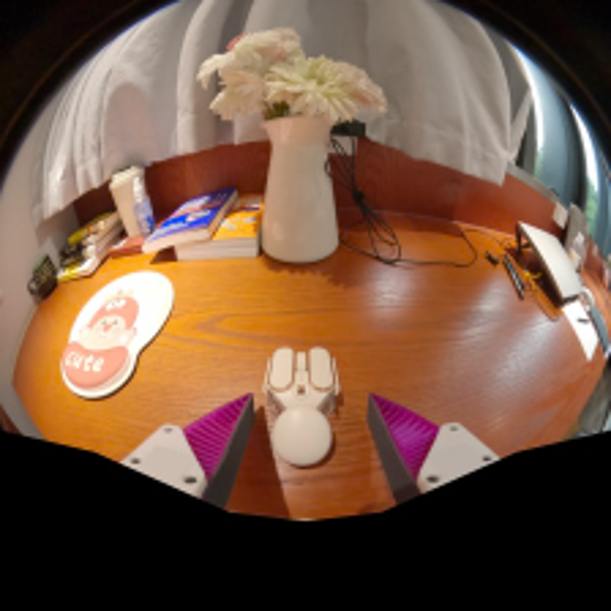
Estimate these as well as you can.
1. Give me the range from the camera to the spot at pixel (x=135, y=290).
Roughly 32.0 centimeters
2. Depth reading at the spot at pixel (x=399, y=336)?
Roughly 26.2 centimeters
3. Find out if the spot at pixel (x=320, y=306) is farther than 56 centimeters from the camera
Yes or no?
No
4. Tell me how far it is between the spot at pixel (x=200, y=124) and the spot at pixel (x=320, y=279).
Roughly 32.0 centimeters
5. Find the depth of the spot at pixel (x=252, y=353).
Roughly 24.6 centimeters
